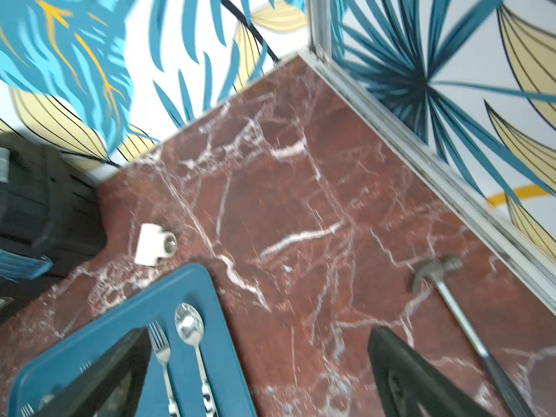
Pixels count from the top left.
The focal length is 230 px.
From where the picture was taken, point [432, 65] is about 33.0 cm away.
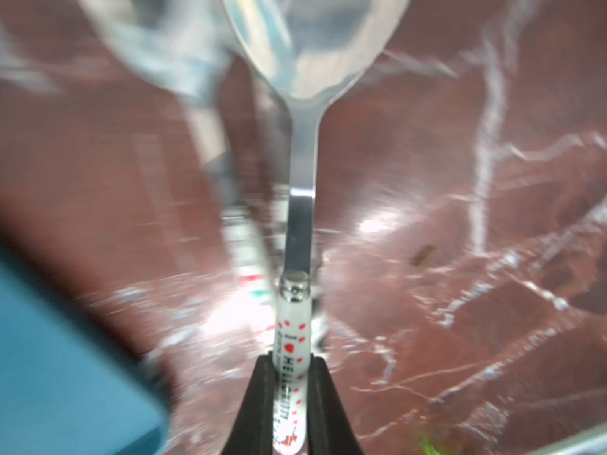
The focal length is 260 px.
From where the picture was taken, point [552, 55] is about 9.4 cm away.
